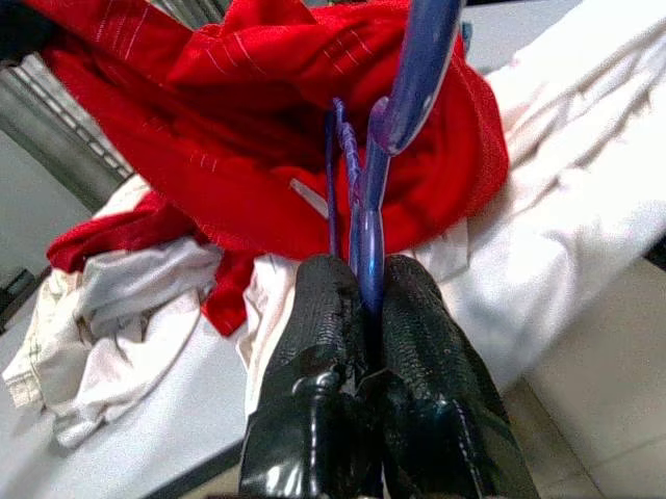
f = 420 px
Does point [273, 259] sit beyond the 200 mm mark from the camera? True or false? true
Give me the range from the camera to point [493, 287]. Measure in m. approximately 0.200 m
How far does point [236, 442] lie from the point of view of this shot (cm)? approximately 23.8 cm
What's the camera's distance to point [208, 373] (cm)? approximately 30.6 cm
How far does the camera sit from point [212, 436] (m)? approximately 0.252 m
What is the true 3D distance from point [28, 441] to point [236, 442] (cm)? approximately 29.3 cm
